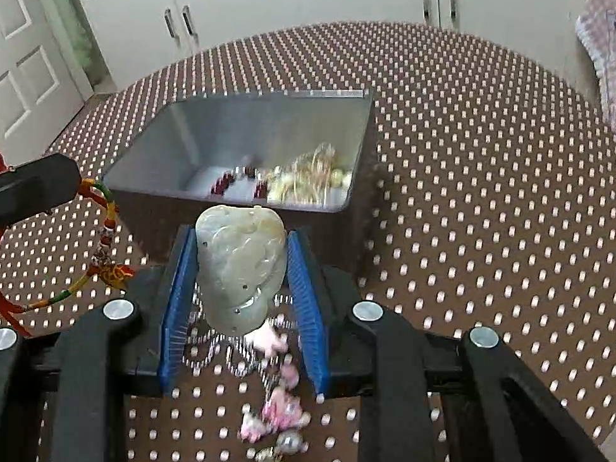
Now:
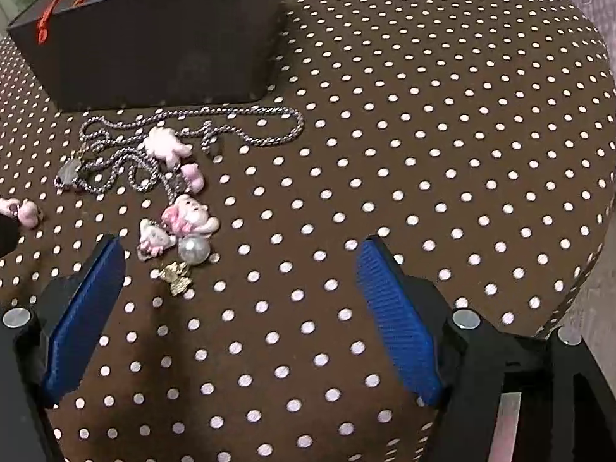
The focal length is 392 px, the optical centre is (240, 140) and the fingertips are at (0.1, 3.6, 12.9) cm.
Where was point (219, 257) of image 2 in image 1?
[308, 446]
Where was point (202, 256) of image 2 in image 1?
[295, 448]
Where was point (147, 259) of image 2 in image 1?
[245, 442]
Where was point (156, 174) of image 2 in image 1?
[253, 361]
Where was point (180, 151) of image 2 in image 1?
[278, 347]
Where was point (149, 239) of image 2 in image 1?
[250, 430]
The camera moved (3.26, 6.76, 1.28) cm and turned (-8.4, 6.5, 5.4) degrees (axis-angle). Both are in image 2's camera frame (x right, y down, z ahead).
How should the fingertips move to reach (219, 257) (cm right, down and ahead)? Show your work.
Match in image 1: (308, 446)
Lens distortion: too large to triangulate
Depth by eye ≈ 13.7 cm
Right of the camera = (x − centre x) × depth ÷ focal length = (219 − 240) × 13.7 ÷ 392 = -0.7 cm
Down from the camera = (y − centre y) × depth ÷ focal length = (257 − 140) × 13.7 ÷ 392 = 4.1 cm
Offset = (right, down, depth) − fingertips = (-0.7, 4.1, 13.7) − (0.1, 3.6, 12.9) = (-0.8, 0.5, 0.8) cm
If I closed now, would that point be between the fingertips? maybe
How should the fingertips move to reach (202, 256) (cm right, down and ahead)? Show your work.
Match in image 1: (295, 448)
Lens distortion: too large to triangulate
Depth by eye ≈ 13.3 cm
Right of the camera ≈ -1.4 cm
Down from the camera ≈ 4.1 cm
Offset = (right, down, depth) − fingertips = (-1.4, 4.1, 13.3) − (0.1, 3.6, 12.9) = (-1.5, 0.5, 0.4) cm
If I closed now, would that point be between the fingertips? yes
